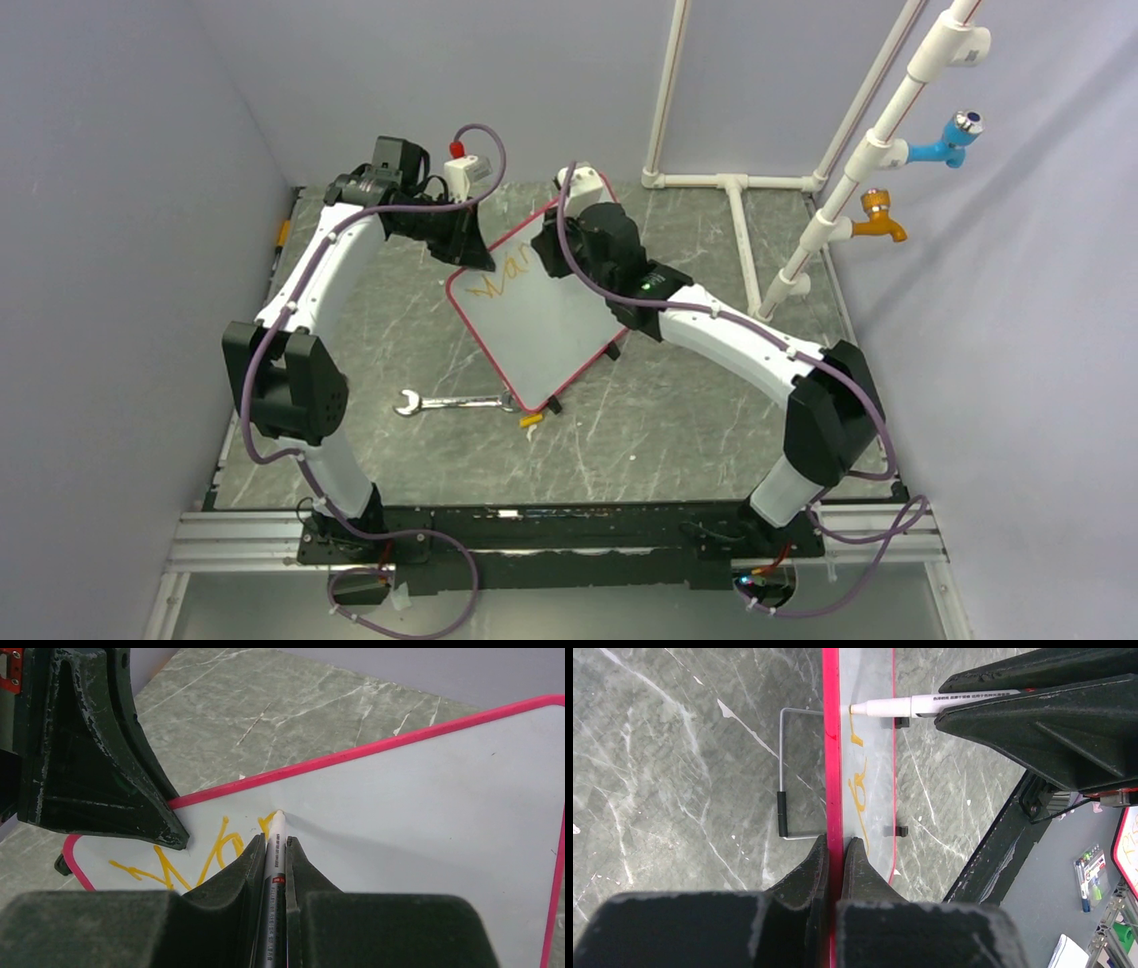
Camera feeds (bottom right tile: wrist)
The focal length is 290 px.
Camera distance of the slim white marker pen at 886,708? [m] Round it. around 0.13 meters
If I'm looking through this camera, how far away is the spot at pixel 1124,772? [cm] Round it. around 12 centimeters
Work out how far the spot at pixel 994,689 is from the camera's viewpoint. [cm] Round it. around 12 centimeters
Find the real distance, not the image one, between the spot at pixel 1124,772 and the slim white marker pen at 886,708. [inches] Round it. around 4 inches
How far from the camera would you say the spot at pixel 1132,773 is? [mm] around 119 millimeters
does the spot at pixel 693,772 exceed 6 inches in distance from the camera yes
